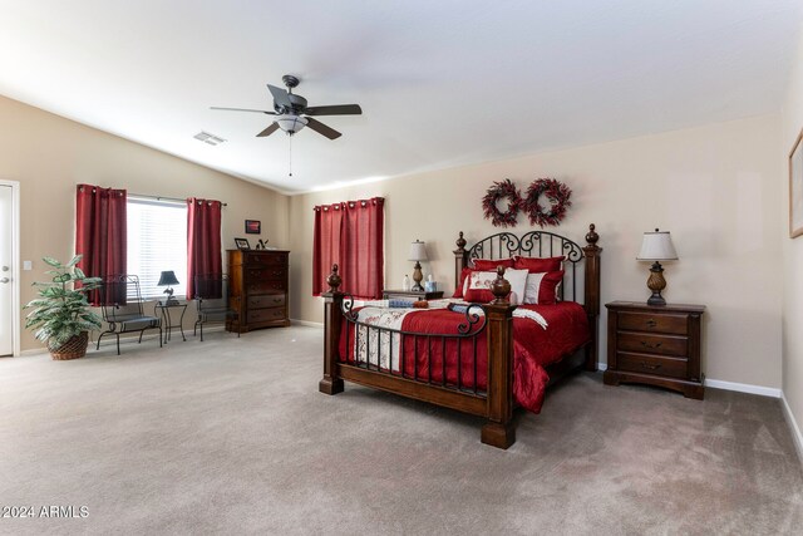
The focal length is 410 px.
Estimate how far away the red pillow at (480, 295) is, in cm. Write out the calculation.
Opposite edges: (463, 296), (494, 296)
Actual span ~ 29.1 cm
Span in pixels = 494 - 463 = 31 px
Depth = focal length * actual span / span in pixels = 410 * 29.1 / 31 = 384.9 cm
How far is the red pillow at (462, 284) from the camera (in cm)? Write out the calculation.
Opposite edges: (468, 267), (457, 298)
Actual span ~ 36.6 cm
Span in pixels = sqrt((468 - 457)**2 + (298 - 267)**2) = 33 px
Depth = focal length * actual span / span in pixels = 410 * 36.6 / 33 = 454.7 cm
